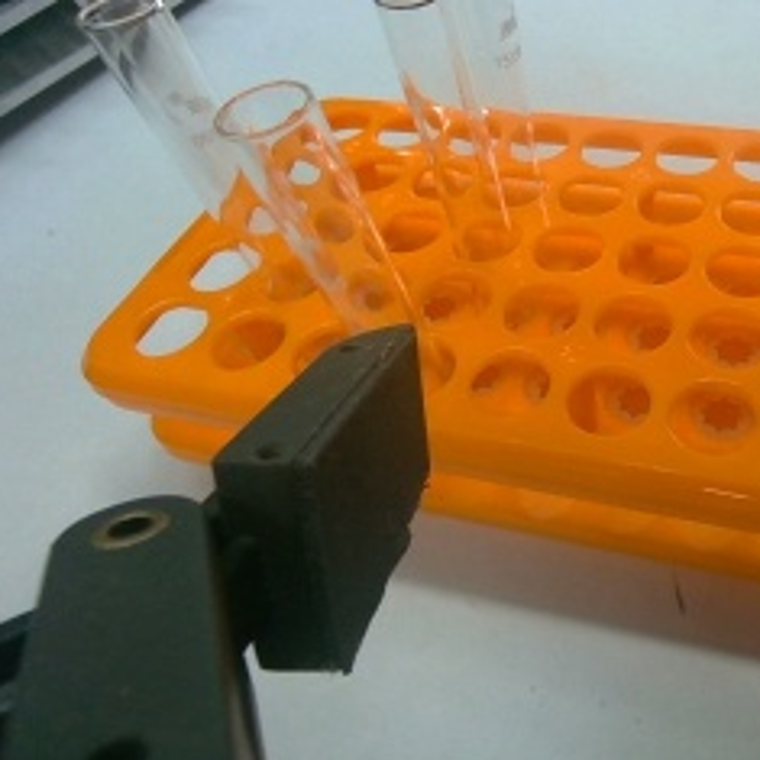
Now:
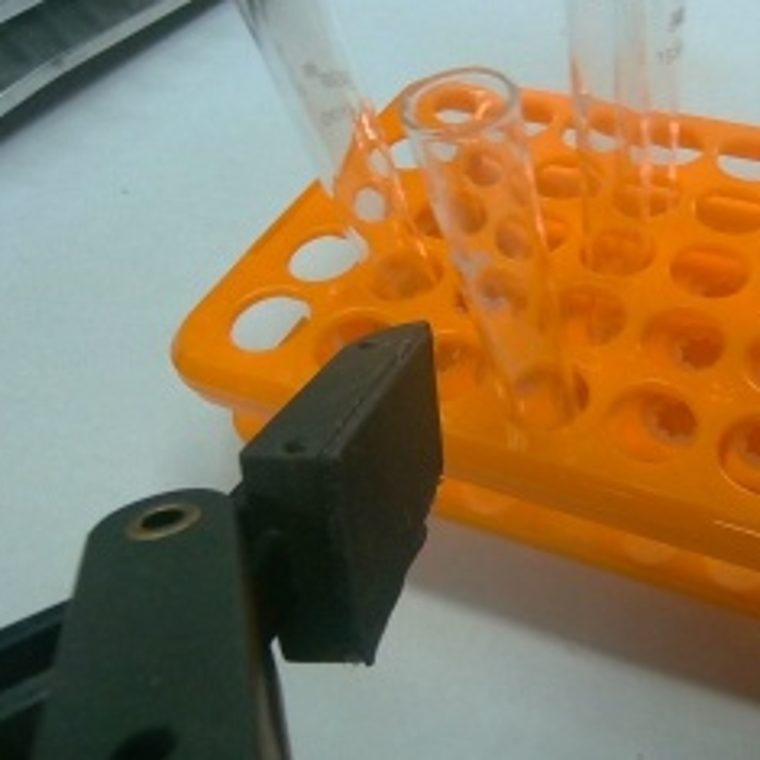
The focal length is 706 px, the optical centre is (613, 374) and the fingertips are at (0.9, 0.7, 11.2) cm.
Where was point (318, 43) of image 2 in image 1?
[179, 74]
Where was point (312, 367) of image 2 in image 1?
[220, 367]
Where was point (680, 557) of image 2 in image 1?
[584, 510]
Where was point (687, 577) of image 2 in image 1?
[581, 526]
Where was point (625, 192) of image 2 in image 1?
[489, 189]
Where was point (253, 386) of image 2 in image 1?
[158, 387]
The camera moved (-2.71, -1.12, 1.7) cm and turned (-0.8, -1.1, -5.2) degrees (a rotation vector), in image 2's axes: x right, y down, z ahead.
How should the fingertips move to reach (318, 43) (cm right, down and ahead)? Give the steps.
In image 1: (179, 74)
Lens distortion: small
Without the rotation = (179, 74) rotated by (0.8, 1.1, 5.2) degrees = (224, 28)
Parallax in x = 224 - 318 = -94 px
Pixels from centre = 224 - 613 = -389 px
Depth = (focal length * move right - pixels from centre * move ahead) / parallax = (706 * (-2.71) - (-389) * 1.7) / (-94) = (-1913.26 - (-661.3)) / (-94) = -1251.96 / (-94) = 13.3 cm
Right of the camera = (x - centre x) * depth / focal length = (318 - 613) * 13.3 / 706 = -5.6 cm
Down from the camera = (y - centre y) * depth / focal length = (43 - 374) * 13.3 / 706 = -6.2 cm
From the fingertips = (right, down, depth) - fingertips = (-5.6, -6.2, 13.3) - (0.9, 0.7, 11.2) = (-6.5, -6.9, 2.1) cm
Would the fingertips close on that exact spot? no
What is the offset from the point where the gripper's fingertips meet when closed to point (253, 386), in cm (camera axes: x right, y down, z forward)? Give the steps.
In image 1: (158, 387)
Lens distortion: small
Without the rotation = (158, 387) rotated by (0.8, 1.1, 5.2) degrees = (178, 337)
Parallax in x = 178 - 253 = -75 px
Pixels from centre = 178 - 613 = -435 px
Depth = (focal length * move right - pixels from centre * move ahead) / parallax = (706 * (-2.71) - (-435) * 1.7) / (-75) = (-1913.26 - (-739.5)) / (-75) = -1173.76 / (-75) = 15.7 cm
Right of the camera = (x - centre x) * depth / focal length = (253 - 613) * 15.7 / 706 = -8.0 cm
Down from the camera = (y - centre y) * depth / focal length = (386 - 374) * 15.7 / 706 = 0.3 cm
From the fingertips = (right, down, depth) - fingertips = (-8.0, 0.3, 15.7) - (0.9, 0.7, 11.2) = (-8.9, -0.4, 4.5) cm
Would the fingertips close on that exact spot? no
